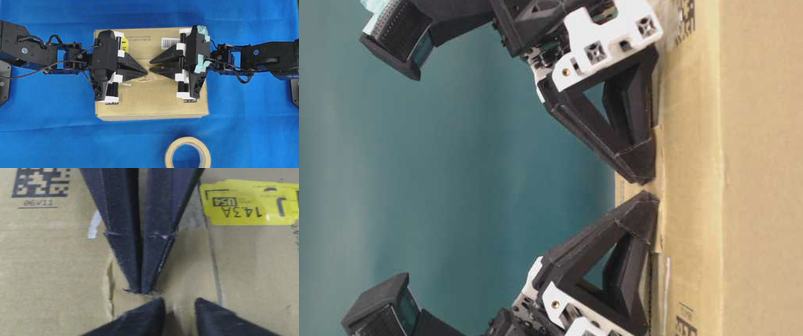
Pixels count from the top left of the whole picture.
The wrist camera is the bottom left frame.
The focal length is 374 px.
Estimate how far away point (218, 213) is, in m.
0.204
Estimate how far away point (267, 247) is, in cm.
19.6
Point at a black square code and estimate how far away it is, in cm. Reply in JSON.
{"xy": [42, 178], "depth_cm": 21.1}
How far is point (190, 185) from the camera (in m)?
0.131
